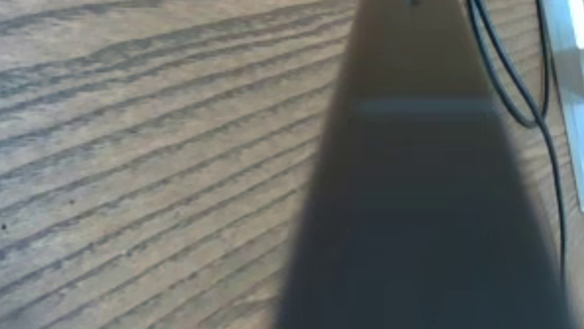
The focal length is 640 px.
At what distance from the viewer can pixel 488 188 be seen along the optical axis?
0.204 feet

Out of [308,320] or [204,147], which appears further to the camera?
[204,147]

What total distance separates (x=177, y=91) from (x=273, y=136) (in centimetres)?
4.1

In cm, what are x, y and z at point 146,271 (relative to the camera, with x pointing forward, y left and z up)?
(17.6, 3.7, -2.8)

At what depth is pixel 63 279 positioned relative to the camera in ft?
0.519

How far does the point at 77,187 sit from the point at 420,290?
5.05 inches

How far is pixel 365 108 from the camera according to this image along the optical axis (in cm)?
7.6

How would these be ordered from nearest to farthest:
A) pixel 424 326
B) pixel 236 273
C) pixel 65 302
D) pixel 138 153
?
1. pixel 424 326
2. pixel 65 302
3. pixel 138 153
4. pixel 236 273

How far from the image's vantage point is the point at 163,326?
0.177 metres

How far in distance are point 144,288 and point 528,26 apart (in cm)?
41.0

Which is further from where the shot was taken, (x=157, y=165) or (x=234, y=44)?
(x=234, y=44)

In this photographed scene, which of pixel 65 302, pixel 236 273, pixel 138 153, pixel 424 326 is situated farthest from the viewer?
pixel 236 273

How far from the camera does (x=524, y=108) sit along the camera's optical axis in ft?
1.466

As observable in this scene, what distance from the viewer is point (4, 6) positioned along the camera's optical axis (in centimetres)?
15.9

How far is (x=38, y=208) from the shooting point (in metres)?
0.157

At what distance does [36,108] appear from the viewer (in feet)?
0.528

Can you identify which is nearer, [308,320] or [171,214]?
[308,320]

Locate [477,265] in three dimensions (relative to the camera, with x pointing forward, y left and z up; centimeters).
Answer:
(5.4, -1.6, -0.9)

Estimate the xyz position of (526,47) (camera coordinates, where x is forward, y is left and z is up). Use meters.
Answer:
(0.474, -0.180, 0.091)

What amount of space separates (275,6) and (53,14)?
8.8cm

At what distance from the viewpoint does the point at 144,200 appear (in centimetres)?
17.9

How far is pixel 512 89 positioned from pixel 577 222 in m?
0.180

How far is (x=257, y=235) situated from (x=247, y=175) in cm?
2.0
